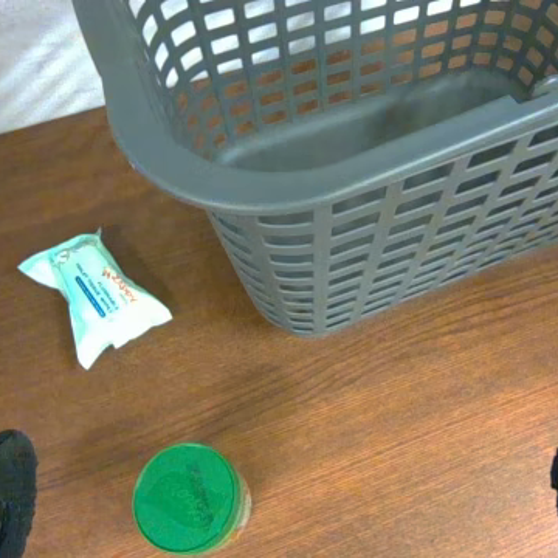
<question>If a horizontal line sweeps down the photo from its top edge, which would it touch first, the wipes packet at (x=117, y=310) or the green-lidded jar?
(a) the wipes packet
(b) the green-lidded jar</question>
<answer>a</answer>
<question>Which half, bottom or top, does the green-lidded jar occupy after the frame is given a three-quarter turn anticlockwise?
(a) bottom
(b) top</question>
<answer>b</answer>
